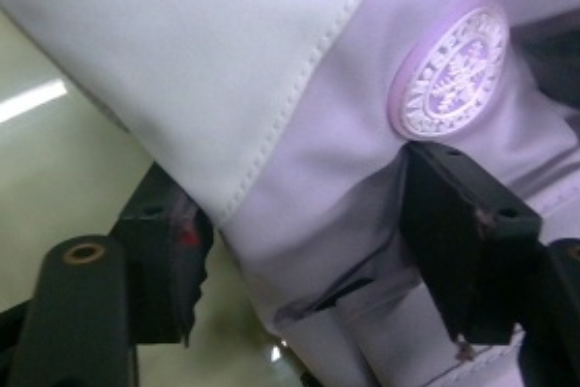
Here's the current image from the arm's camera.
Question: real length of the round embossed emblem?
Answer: 1.1 in

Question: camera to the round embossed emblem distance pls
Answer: 3.2 in

